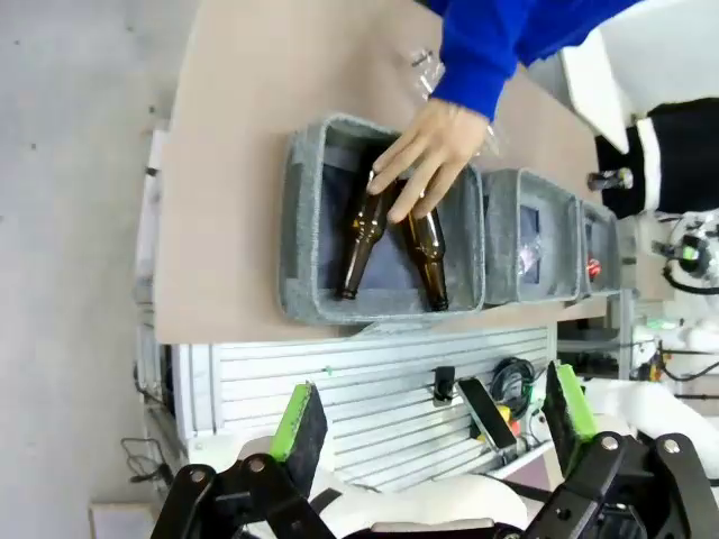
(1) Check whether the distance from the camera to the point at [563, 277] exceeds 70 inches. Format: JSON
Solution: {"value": false}
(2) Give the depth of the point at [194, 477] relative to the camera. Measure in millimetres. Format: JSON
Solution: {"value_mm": 90}
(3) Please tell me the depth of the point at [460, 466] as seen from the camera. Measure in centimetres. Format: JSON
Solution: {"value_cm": 85.4}
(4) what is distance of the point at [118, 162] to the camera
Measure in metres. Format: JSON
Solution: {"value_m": 1.087}
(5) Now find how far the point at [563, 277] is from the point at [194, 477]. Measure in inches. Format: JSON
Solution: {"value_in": 33.5}
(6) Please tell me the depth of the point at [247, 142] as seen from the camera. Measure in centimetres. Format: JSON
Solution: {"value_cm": 44.8}
